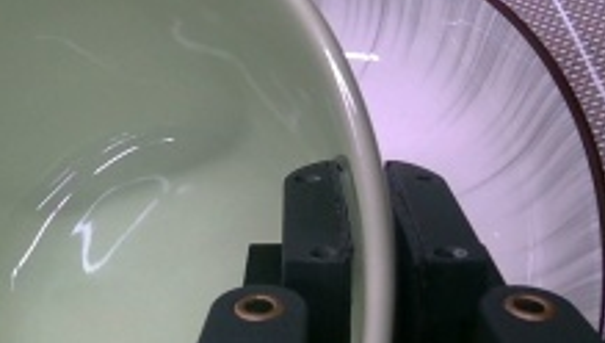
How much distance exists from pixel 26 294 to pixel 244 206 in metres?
0.070

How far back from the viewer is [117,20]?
14.2 cm

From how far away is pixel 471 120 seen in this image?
0.137m

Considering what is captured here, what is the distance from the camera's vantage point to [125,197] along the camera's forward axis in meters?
0.169

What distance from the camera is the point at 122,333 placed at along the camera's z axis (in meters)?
0.158

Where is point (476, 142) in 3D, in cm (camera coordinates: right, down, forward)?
(3.9, -0.6, 13.5)

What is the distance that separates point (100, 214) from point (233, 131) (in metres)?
0.049

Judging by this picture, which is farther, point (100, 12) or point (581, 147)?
point (100, 12)

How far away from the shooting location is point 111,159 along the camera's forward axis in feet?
0.559

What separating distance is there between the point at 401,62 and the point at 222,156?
0.052m

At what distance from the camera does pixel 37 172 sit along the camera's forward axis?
0.561 feet

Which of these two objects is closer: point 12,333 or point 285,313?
point 285,313

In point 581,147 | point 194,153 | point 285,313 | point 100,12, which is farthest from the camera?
point 194,153

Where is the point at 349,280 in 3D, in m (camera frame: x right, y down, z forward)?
(0.006, 0.014, 0.075)

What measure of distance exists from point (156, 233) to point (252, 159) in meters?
0.037

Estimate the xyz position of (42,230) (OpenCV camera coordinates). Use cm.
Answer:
(-7.4, 1.7, 17.2)

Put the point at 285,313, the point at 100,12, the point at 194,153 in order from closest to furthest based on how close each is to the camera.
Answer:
the point at 285,313 → the point at 100,12 → the point at 194,153

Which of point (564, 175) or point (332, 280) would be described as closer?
point (332, 280)

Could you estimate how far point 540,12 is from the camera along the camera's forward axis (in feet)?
0.535

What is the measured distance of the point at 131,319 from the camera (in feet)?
0.523

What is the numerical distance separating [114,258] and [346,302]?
108mm

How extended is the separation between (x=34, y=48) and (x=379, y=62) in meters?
0.088

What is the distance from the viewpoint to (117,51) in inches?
5.98
